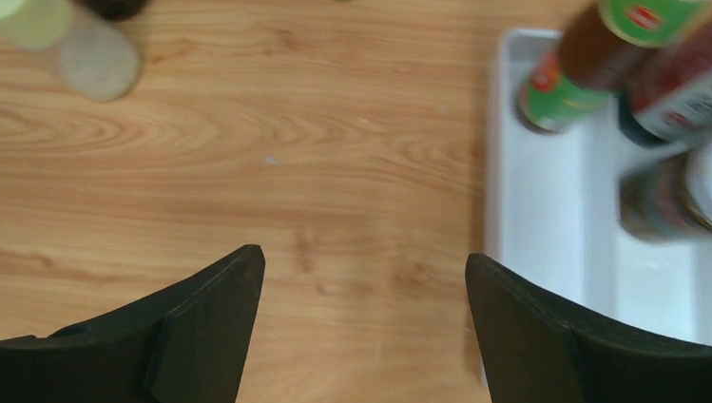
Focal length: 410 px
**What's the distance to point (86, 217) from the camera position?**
Looks like 33.8 centimeters.

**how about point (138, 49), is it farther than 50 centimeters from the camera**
no

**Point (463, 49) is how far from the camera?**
Somewhere near 34.3 centimeters.

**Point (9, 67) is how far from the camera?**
36.4 centimeters, roughly.

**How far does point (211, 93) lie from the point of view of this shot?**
I'd say 34.9 centimeters.

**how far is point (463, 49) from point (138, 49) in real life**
Roughly 27.9 centimeters.

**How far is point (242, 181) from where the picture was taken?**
Its depth is about 33.5 centimeters.

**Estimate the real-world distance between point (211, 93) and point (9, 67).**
Roughly 18.4 centimeters in a straight line.

